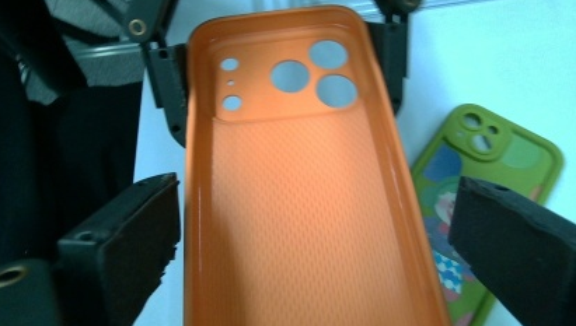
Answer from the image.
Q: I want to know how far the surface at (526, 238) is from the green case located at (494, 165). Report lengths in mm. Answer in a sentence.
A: The distance from the surface at (526, 238) to the green case located at (494, 165) is 160 mm.
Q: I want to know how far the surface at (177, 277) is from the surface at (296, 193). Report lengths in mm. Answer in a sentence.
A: The distance from the surface at (177, 277) to the surface at (296, 193) is 123 mm.
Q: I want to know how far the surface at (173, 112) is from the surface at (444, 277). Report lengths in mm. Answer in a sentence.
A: The distance from the surface at (173, 112) to the surface at (444, 277) is 169 mm.
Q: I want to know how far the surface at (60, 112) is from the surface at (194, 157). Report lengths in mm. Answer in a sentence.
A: The distance from the surface at (60, 112) to the surface at (194, 157) is 301 mm.
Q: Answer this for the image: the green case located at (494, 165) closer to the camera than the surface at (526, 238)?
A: No
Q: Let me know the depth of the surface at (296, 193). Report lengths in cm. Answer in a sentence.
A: Seen from the camera, the surface at (296, 193) lies at a depth of 10.8 cm.
